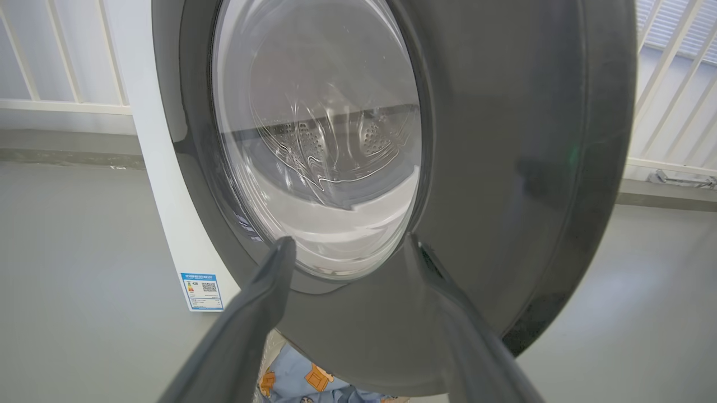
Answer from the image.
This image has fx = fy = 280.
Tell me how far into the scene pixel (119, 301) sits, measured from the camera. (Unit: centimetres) 59.5 centimetres
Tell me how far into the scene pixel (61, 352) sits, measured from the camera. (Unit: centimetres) 48.1 centimetres
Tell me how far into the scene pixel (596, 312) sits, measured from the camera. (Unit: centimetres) 71.4 centimetres
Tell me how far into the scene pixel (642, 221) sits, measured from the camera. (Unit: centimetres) 120.8 centimetres
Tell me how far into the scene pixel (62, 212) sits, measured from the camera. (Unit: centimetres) 83.8 centimetres
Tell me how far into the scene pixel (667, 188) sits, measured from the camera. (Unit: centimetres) 141.9 centimetres
